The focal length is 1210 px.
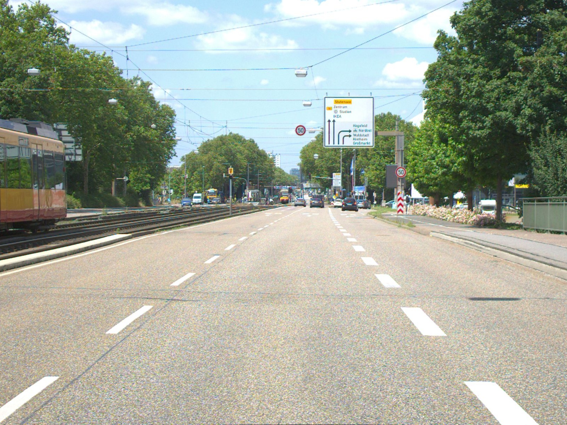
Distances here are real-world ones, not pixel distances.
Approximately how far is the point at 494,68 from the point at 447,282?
89.0 feet

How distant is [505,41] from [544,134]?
5791 mm

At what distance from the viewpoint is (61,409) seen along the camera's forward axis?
8364 millimetres

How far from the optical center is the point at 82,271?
21.9 metres

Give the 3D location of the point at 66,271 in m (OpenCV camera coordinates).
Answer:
(-3.90, 1.05, 21.86)

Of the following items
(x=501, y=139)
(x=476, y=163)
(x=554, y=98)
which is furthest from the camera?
(x=476, y=163)

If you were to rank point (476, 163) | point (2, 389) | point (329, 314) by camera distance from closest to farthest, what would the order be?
point (2, 389)
point (329, 314)
point (476, 163)

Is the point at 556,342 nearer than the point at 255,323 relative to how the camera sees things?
Yes

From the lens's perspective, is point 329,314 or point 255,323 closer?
point 255,323

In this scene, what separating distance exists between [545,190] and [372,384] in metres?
37.5

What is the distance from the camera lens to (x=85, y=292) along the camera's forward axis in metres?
17.4

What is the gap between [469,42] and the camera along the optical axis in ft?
170

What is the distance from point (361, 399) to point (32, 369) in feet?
9.79

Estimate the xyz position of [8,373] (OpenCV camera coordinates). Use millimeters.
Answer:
(-2279, 1322, 10088)

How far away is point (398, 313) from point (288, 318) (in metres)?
1.47

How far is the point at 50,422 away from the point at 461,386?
3.27 m

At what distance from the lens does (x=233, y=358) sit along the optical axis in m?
11.0

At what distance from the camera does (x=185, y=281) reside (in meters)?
19.2

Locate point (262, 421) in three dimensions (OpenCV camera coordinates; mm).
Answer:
(-138, 1370, 8004)

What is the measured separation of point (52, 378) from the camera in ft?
31.9

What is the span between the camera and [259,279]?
799 inches

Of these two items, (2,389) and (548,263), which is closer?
(2,389)

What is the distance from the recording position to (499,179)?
6001cm
